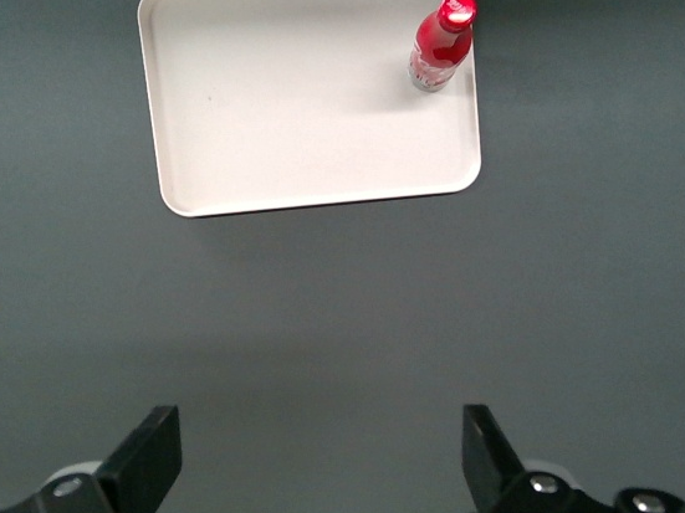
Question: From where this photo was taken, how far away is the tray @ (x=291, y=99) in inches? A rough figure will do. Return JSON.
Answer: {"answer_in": 21}

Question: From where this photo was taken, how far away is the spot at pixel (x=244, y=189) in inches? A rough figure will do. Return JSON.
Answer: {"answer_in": 21}

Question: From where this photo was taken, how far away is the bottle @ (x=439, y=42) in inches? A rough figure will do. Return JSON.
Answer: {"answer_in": 16}

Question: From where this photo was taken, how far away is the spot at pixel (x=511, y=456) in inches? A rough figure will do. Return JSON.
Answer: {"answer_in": 4}

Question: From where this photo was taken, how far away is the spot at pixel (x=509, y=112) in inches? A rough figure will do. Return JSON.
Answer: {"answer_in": 21}

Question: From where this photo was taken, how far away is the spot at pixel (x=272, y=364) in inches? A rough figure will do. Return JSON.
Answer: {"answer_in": 22}

